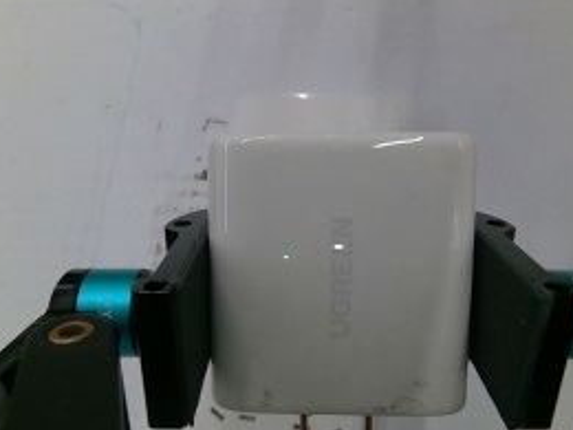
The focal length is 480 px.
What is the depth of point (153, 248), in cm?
27.5
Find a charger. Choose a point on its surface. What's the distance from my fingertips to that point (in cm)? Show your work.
Where the fingertips would meet: pixel (331, 272), depth ≈ 11.4 cm
Charger: pixel (344, 210), depth ≈ 9.2 cm
Forward = object depth - fingertip depth = 9.2 - 11.4 = -2.2 cm
Right of the fingertips ≈ 0.1 cm
Down from the fingertips ≈ -1.3 cm
Total distance = √(forward² + right² + down²) = √((-2.2)² + 0.1² + (-1.3)²) = 2.6 cm
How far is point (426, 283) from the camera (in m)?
0.09
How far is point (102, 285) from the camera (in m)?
0.09
